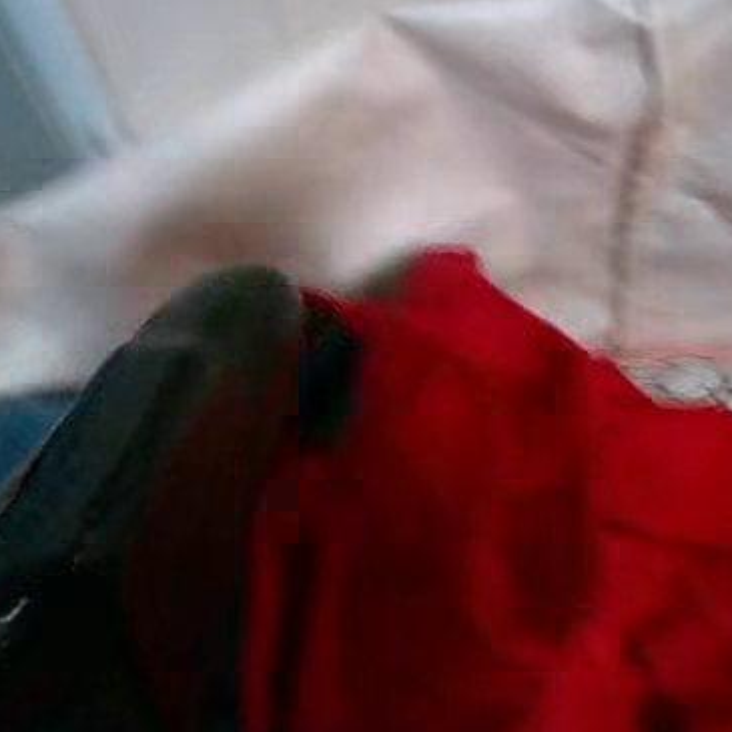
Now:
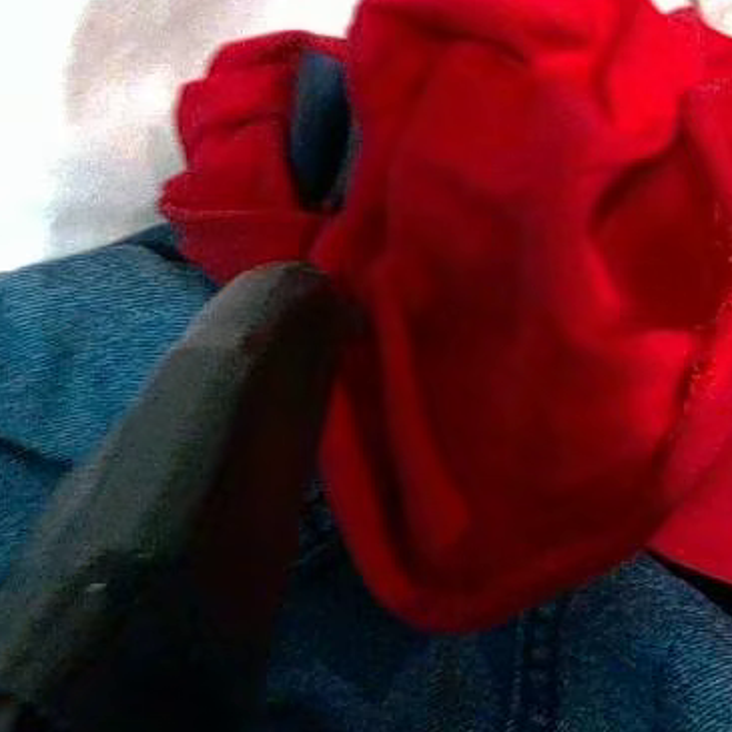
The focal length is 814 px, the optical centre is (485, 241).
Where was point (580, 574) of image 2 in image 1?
out of view
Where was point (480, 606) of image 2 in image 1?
out of view
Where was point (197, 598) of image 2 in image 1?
on the gripper
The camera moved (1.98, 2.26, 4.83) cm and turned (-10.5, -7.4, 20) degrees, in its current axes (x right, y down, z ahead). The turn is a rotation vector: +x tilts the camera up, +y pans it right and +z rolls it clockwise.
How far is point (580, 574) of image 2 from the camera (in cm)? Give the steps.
In image 1: out of view, so can't triangulate
Depth by eye ≈ 8.4 cm
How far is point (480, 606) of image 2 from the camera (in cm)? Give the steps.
In image 1: out of view, so can't triangulate
Depth by eye ≈ 9.1 cm
